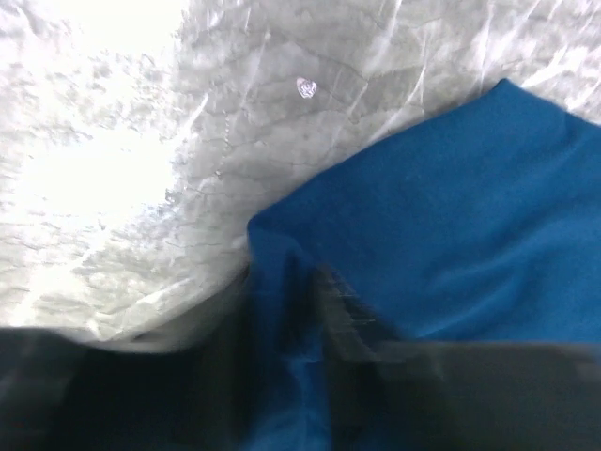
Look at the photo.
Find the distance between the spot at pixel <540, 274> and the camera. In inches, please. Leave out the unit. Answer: 6.5
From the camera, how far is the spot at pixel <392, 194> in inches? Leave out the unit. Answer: 5.7
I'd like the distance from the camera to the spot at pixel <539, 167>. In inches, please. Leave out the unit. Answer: 5.7
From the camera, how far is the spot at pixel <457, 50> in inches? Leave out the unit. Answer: 5.1
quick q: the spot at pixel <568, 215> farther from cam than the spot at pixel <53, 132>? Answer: Yep
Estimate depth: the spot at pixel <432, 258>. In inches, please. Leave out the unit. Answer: 6.1
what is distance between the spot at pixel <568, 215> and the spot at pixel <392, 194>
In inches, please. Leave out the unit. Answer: 3.1
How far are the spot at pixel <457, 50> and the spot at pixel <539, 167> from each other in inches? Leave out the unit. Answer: 2.3
